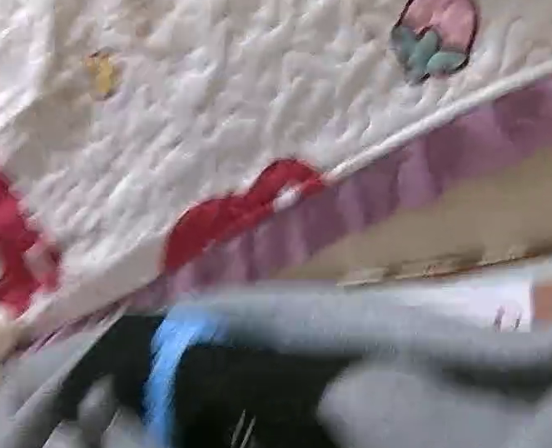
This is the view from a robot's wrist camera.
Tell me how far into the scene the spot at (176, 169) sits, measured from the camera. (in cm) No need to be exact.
approximately 54 cm
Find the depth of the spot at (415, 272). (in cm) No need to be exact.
approximately 47 cm
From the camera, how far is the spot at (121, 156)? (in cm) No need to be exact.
approximately 55 cm
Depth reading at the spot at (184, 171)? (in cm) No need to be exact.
approximately 53 cm
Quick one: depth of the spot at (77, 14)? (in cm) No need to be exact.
approximately 52 cm
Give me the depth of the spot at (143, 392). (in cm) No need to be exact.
approximately 27 cm
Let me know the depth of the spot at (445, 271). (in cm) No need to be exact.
approximately 46 cm
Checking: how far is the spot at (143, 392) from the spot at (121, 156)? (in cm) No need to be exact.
approximately 32 cm
